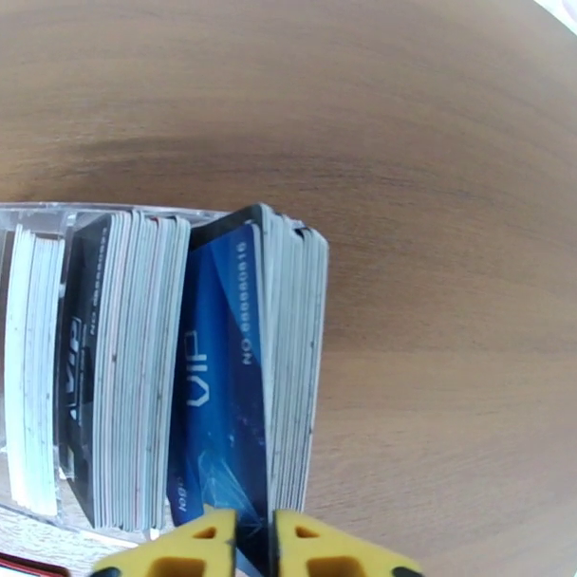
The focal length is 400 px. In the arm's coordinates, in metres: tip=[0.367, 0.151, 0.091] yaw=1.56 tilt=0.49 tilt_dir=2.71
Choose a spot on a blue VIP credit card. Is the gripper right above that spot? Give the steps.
Blue VIP credit card: pixel (218, 452)
Spot straight below the gripper: (234, 419)
Gap right in the image ≈ -0.014 m
Gap up in the image ≈ 0.017 m, ignoring height (the point only appears below the landing spot because of the viewpoint)
Image right, in the arm's axes = (cos(yaw), sin(yaw)) = (cos(1.56), sin(1.56)) = (0.011, 1.000)
Image up, in the arm's axes = (-sin(yaw), cos(yaw)) = (-1.000, 0.011)
Move = gap right × image right + gap up × image up = -0.014 × (0.011, 1.000) + 0.017 × (-1.000, 0.011) = (-0.017, -0.014) m
Target = tip + move = (0.367, 0.151) + (-0.017, -0.014) = (0.350, 0.137) m
Distance to move = √((-0.017)² + (-0.014)²) = 0.022 m
Lined up (within 0.02 m)? 0.022 ≥ 0.02, so no
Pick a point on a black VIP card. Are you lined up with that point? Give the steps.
Black VIP card: pixel (83, 289)
Spot straight below the gripper: (234, 419)
Gap right in the image ≈ -0.049 m
Gap up in the image ≈ 0.055 m
Image right, in the arm's axes = (cos(yaw), sin(yaw)) = (cos(1.56), sin(1.56)) = (0.011, 1.000)
Image up, in the arm's axes = (-sin(yaw), cos(yaw)) = (-1.000, 0.011)
Move = gap right × image right + gap up × image up = -0.049 × (0.011, 1.000) + 0.055 × (-1.000, 0.011) = (-0.056, -0.048) m
Target = tip + move = (0.367, 0.151) + (-0.056, -0.048) = (0.311, 0.103) m
Distance to move = √((-0.056)² + (-0.048)²) = 0.074 m
Lined up (within 0.02 m)? 0.074 ≥ 0.02, so no
